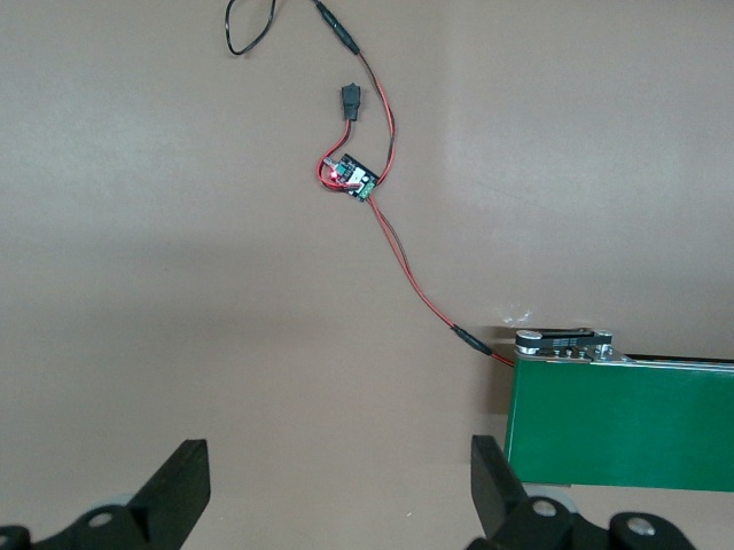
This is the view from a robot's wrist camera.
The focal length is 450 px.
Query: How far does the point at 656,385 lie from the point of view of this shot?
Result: It's 49.7 cm away.
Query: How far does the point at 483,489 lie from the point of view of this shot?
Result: It's 13.3 cm away.
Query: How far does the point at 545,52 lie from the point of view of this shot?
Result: It's 50.1 cm away.
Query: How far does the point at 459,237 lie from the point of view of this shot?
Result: It's 53.7 cm away.
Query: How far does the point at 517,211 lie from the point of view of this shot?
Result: It's 53.2 cm away.
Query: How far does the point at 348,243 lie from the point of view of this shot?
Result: It's 53.6 cm away.
